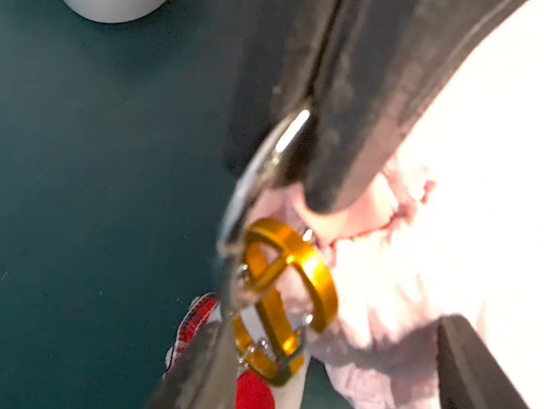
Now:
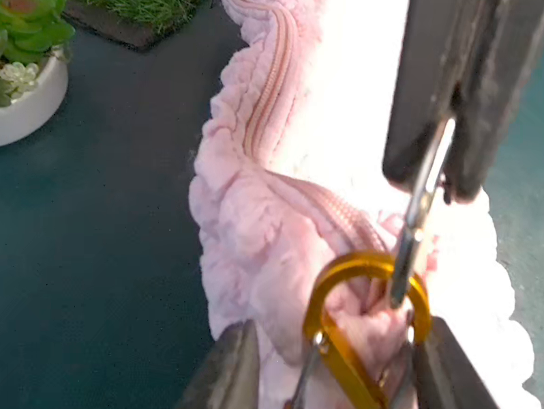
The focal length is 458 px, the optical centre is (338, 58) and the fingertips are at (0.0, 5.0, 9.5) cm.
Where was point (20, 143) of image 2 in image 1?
[135, 22]
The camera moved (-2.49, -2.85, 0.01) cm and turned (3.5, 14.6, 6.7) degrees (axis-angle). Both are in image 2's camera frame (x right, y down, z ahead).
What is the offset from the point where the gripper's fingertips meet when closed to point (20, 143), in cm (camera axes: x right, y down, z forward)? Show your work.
In image 1: (135, 22)
Lens distortion: small, but non-square pixels can throw off triangulation
Estimated depth ~ 25.0 cm
Right of the camera ~ -17.3 cm
Down from the camera ~ 4.2 cm
From the fingertips = (right, down, depth) - fingertips = (-17.3, 4.2, 25.0) - (0.0, 5.0, 9.5) = (-17.3, -0.8, 15.5) cm
Between the fingers? no
